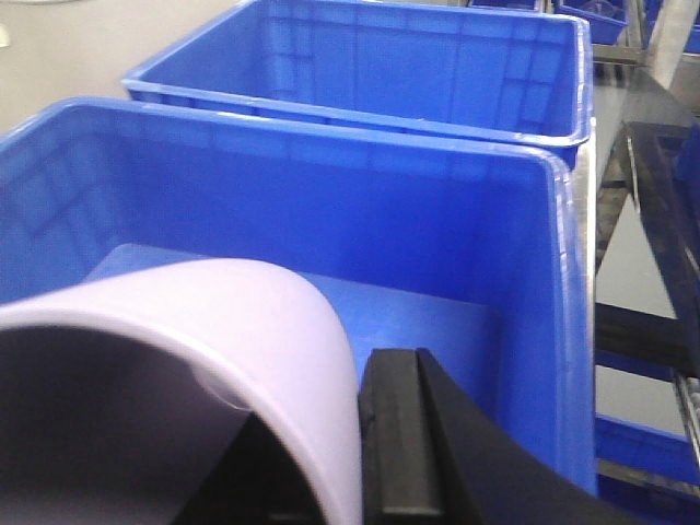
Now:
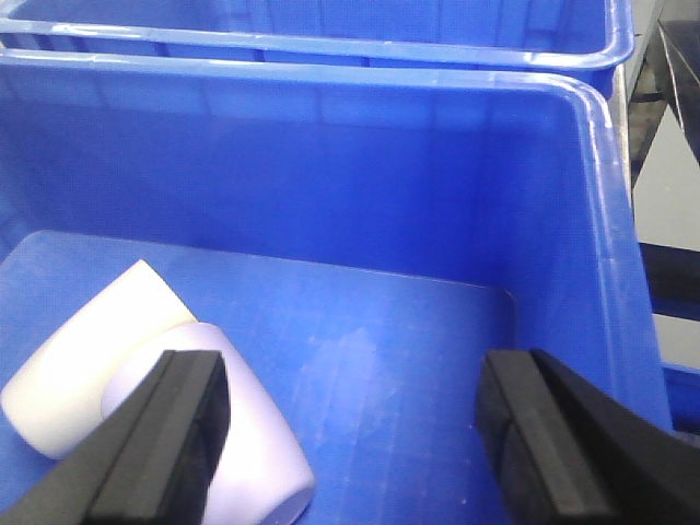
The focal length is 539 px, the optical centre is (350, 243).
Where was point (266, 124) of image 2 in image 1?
[329, 168]
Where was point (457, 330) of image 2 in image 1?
[457, 335]
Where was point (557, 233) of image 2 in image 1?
[532, 253]
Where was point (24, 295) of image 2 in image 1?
hidden
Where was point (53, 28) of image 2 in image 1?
[175, 91]
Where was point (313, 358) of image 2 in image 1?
hidden
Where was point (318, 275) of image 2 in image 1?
[350, 289]
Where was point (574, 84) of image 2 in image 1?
[548, 155]
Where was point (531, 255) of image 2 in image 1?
[514, 277]
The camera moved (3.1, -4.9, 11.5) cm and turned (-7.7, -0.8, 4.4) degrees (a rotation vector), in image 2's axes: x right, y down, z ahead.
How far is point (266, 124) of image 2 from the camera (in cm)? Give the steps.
In image 1: (329, 168)
Lens distortion: small
Without the rotation = (329, 168) rotated by (7.7, 0.8, -4.4) degrees = (327, 94)
Disparity in x = 327 - 266 = 61 px
Pixels from centre = 327 - 350 = -23 px
Depth = (focal length × move right - pixels from centre × move ahead) / disparity = (539 × 3.1 - (-23) × 11.5) / 61 = (1670.9 - (-264.5)) / 61 = 1935.4 / 61 = 31.7 cm
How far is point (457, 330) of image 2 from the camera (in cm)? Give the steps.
In image 1: (457, 335)
Lens distortion: small
Without the rotation = (457, 335) rotated by (7.7, 0.8, -4.4) degrees = (467, 253)
Disparity in y = 253 - 330 = -77 px
Pixels from centre = 253 - 243 = 10 px
Depth = (focal length × move down - pixels from centre × move ahead) / disparity = (539 × (-4.9) - 10 × 11.5) / (-77) = (-2641.1 - 115) / (-77) = -2756.1 / (-77) = 35.8 cm
